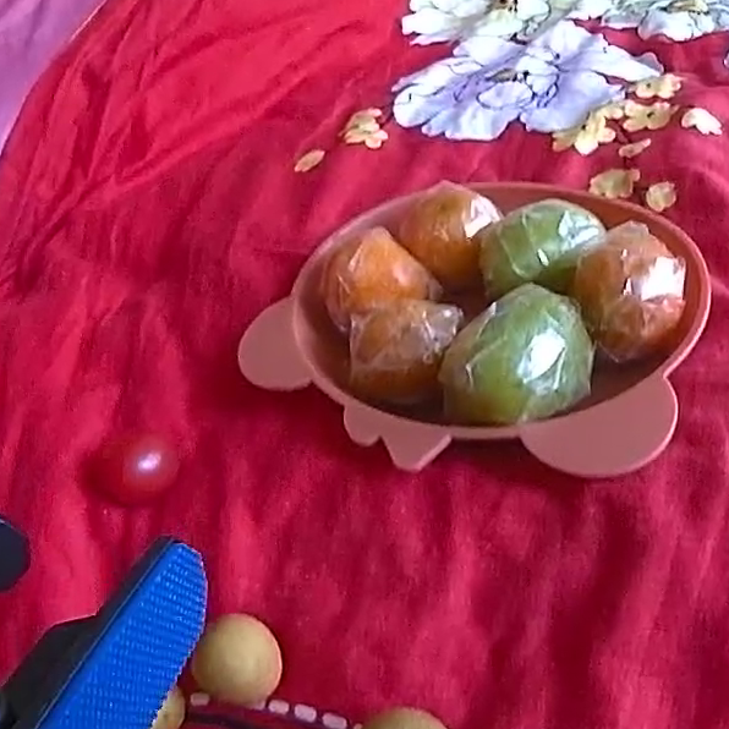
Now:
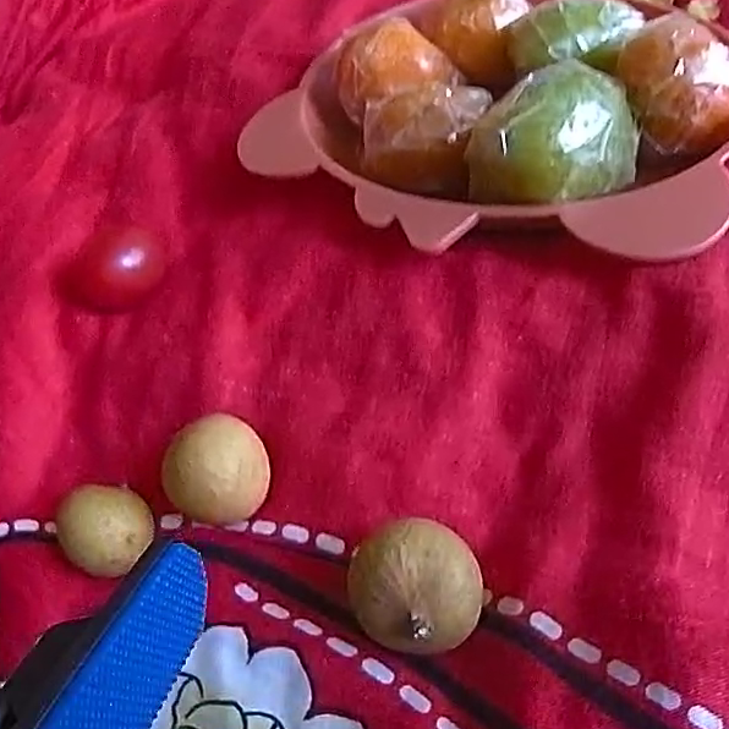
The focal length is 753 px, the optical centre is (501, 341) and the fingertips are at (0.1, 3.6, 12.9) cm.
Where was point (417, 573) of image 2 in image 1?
out of view
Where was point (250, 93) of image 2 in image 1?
[246, 291]
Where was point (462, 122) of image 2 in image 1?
[436, 343]
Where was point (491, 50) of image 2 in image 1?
[462, 257]
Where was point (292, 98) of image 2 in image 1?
[285, 308]
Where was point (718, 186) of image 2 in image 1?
[660, 404]
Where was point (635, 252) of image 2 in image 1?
[585, 471]
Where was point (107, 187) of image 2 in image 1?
[120, 380]
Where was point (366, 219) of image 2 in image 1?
[354, 437]
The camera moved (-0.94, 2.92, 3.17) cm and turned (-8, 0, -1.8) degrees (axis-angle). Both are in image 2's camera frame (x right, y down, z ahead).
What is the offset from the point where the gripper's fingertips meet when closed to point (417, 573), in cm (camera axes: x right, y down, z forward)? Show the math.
Same point in image 1: out of view, so can't triangulate
Depth by eye: about 13.2 cm
Right of the camera = (x - centre x) * depth / focal length = (417 - 501) * 13.2 / 753 = -1.5 cm
Down from the camera = (y - centre y) * depth / focal length = (573 - 341) * 13.2 / 753 = 4.1 cm
Offset = (right, down, depth) - fingertips = (-1.5, 4.1, 13.2) - (0.1, 3.6, 12.9) = (-1.6, 0.5, 0.3) cm
Between the fingers? yes
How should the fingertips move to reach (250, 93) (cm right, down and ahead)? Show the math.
Same point in image 1: (246, 291)
Lens distortion: too large to triangulate
Depth by eye: about 26.6 cm
Right of the camera: about -9.6 cm
Down from the camera: about -9.5 cm
Offset = (right, down, depth) - fingertips = (-9.6, -9.5, 26.6) - (0.1, 3.6, 12.9) = (-9.7, -13.1, 13.7) cm
Between the fingers? no
